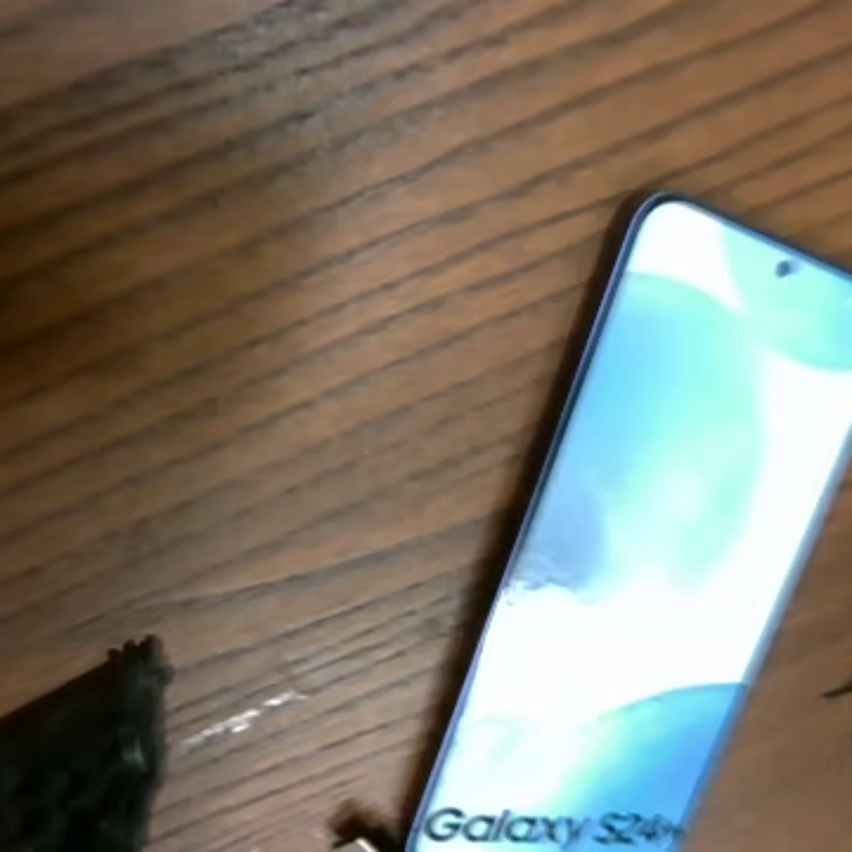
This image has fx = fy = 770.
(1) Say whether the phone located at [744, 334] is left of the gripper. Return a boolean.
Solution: False
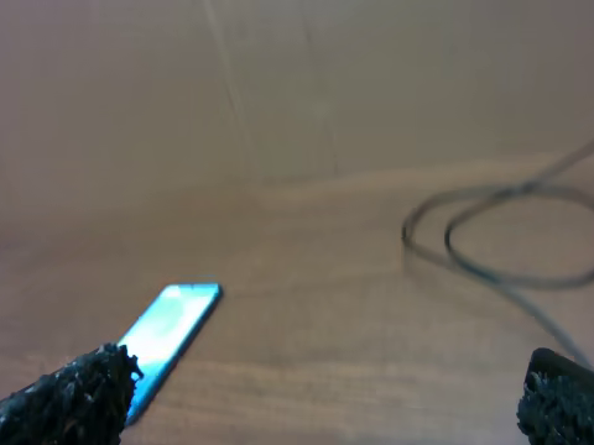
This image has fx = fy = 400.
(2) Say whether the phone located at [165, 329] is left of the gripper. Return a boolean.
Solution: True
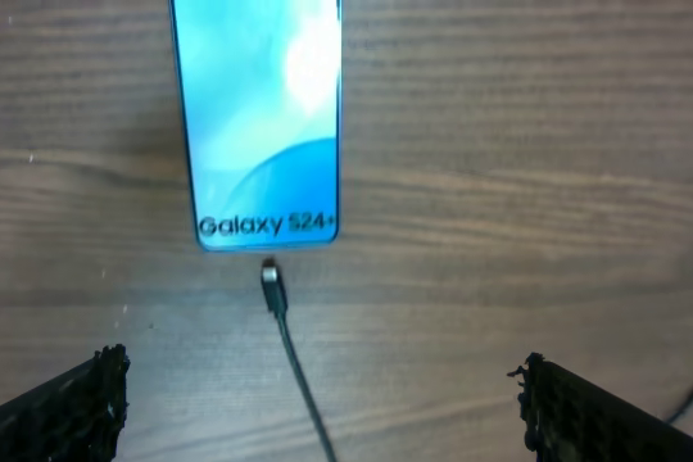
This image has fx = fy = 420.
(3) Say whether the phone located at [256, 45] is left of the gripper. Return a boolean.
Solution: True
